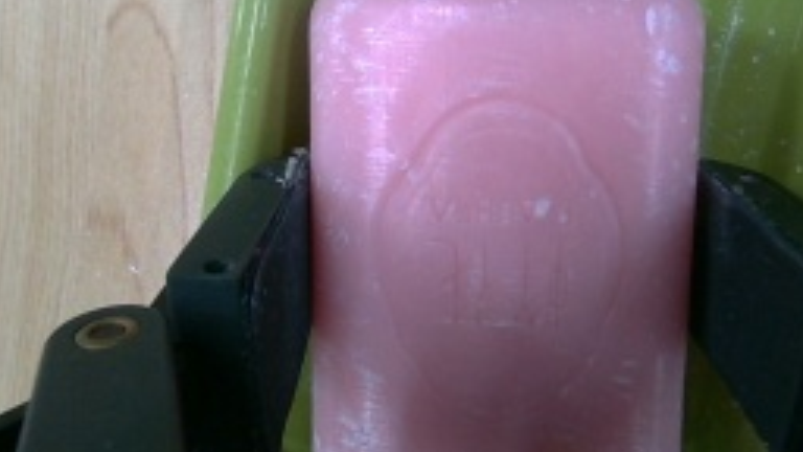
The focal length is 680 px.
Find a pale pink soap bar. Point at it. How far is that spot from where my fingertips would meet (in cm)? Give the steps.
Where the fingertips would meet: at (488, 243), depth: about 11.4 cm
Pale pink soap bar: at (506, 80), depth: about 7.5 cm
Ahead = object depth - fingertip depth = 7.5 - 11.4 = -3.9 cm
Right of the fingertips: about -0.1 cm
Down from the fingertips: about -2.1 cm
Straight-line distance = sqrt(ahead^2 + right^2 + down^2) = sqrt((-3.9)^2 + (-0.1)^2 + (-2.1)^2) = 4.4 cm
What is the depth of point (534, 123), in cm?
7.6
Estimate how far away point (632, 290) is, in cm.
7.8
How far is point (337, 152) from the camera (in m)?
0.079
